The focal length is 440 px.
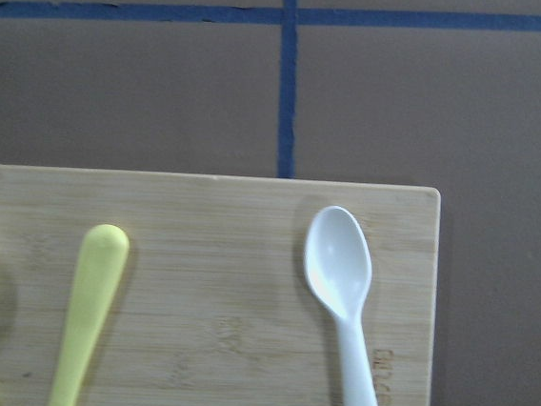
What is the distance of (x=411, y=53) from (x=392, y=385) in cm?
18.3

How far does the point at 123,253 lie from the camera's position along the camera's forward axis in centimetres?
22.4

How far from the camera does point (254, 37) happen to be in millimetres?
254

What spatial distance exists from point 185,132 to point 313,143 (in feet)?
0.238

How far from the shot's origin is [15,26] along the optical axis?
251mm

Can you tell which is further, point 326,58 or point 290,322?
point 326,58

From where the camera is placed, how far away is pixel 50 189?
23.0 cm

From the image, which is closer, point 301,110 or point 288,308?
point 288,308

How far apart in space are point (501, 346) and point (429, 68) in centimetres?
16.3

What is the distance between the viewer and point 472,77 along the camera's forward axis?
0.255 m

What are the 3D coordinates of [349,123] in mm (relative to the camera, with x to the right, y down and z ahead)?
(45, -45, 252)

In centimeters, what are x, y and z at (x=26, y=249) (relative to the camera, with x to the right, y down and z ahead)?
(-12.5, 2.4, 22.7)

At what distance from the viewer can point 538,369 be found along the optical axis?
246 mm

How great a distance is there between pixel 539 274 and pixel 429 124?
0.105m

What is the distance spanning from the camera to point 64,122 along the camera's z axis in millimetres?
248

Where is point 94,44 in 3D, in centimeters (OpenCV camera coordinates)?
(-9.9, -9.0, 25.2)

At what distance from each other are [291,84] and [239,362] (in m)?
0.154

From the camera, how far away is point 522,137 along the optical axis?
0.834ft

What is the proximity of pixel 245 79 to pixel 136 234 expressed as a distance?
10.5 cm

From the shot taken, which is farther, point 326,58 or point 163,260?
point 326,58

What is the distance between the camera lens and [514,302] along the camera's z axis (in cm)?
24.8
